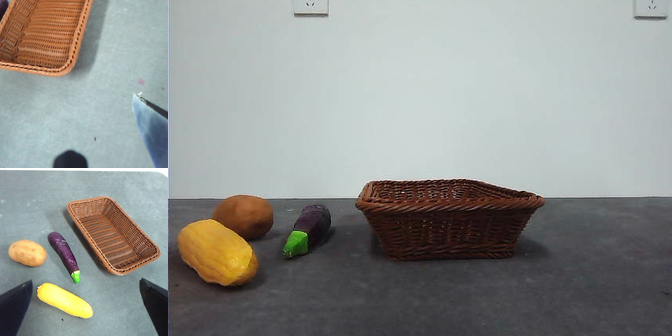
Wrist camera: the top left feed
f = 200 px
How far do I shift left or right to line up with the basket located at (46, 18) in cm? Return JSON. Positive means left.

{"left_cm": 5.2}

how far do the fingers have to go forward to get to the basket located at (46, 18)
[cm] Return JSON.

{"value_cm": 39.1}

